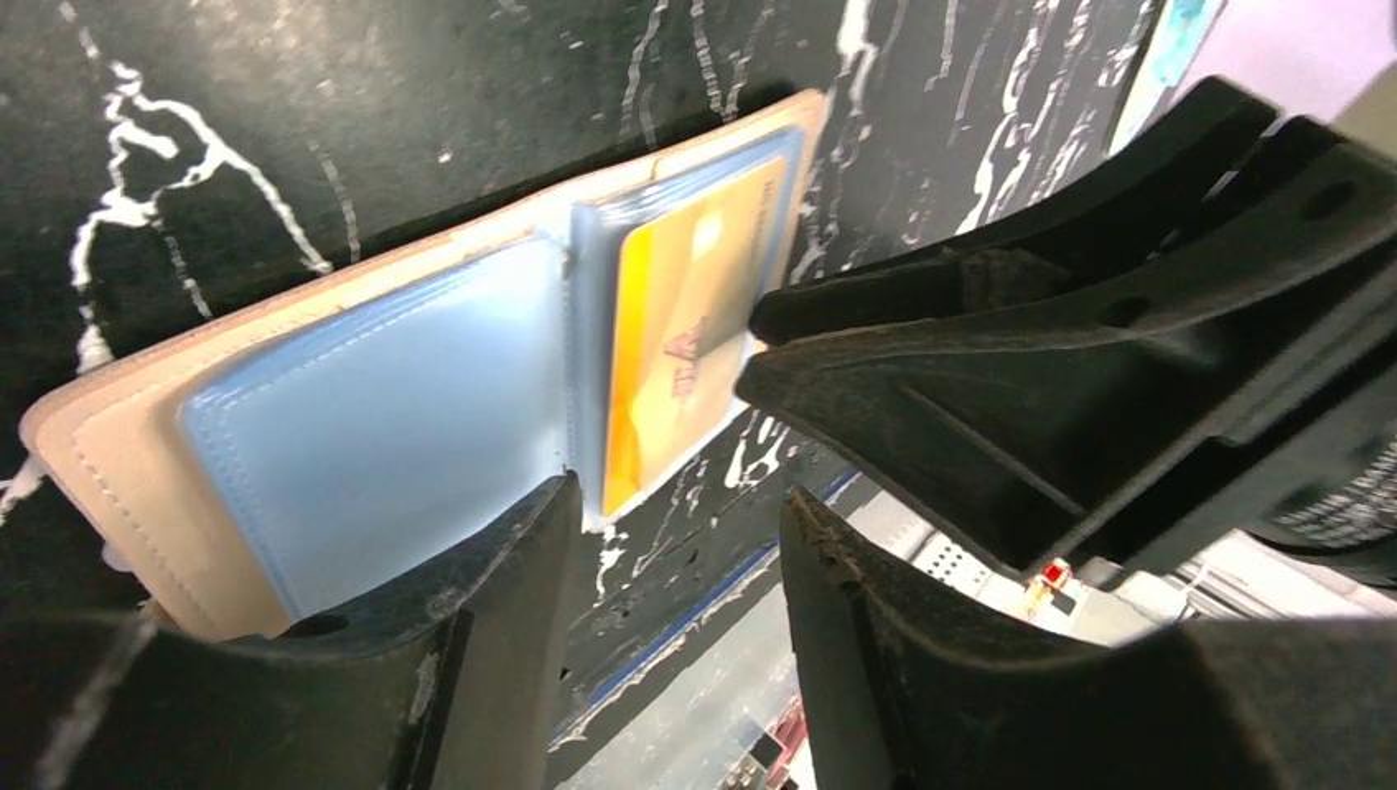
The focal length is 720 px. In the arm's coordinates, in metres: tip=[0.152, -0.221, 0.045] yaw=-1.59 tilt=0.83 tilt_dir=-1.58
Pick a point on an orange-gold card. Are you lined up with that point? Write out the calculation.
Orange-gold card: pixel (696, 254)
Where the gripper would land if lowered straight down: (582, 416)
Gap right in the picture ~ 0.035 m
Gap up in the picture ~ 0.027 m
Picture right, in the arm's axes = (cos(yaw), sin(yaw)) = (cos(-1.59), sin(-1.59)) = (-0.019, -1.000)
Picture up, in the arm's axes = (-sin(yaw), cos(yaw)) = (1.000, -0.019)
Move = gap right * picture right + gap up * picture up = 0.035 * (-0.019, -1.000) + 0.027 * (1.000, -0.019) = (0.026, -0.036) m
Goal = tip + move = (0.152, -0.221) + (0.026, -0.036) = (0.178, -0.257) m
Distance to move = sqrt(0.026**2 + (-0.036)**2) = 0.044 m
Lined up (within 0.02 m)? 0.044 >= 0.02, so no
